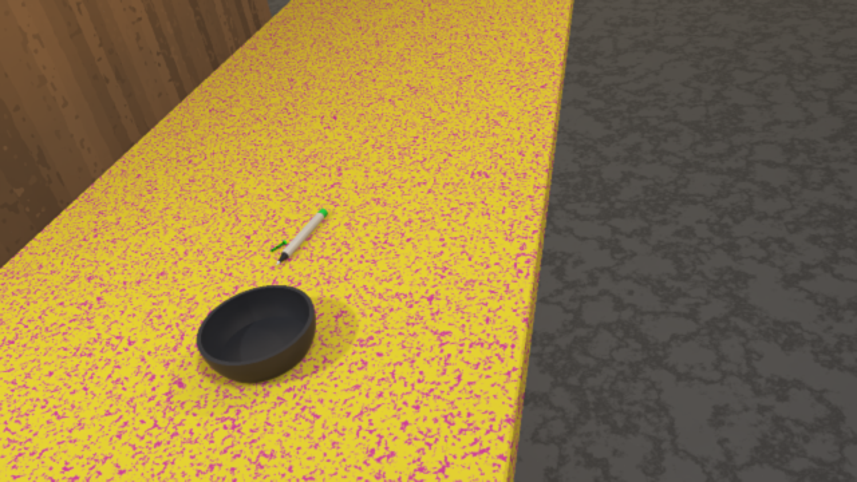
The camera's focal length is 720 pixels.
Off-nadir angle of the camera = 56 degrees
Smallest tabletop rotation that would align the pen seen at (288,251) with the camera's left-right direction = 67 degrees
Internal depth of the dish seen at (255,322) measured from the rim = 2.7 cm
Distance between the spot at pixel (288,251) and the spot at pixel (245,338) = 11.7 cm
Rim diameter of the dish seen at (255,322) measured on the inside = 9.0 cm
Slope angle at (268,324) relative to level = 1 degree
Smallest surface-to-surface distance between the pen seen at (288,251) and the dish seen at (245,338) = 6.7 cm
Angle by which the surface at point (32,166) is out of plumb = 0 degrees
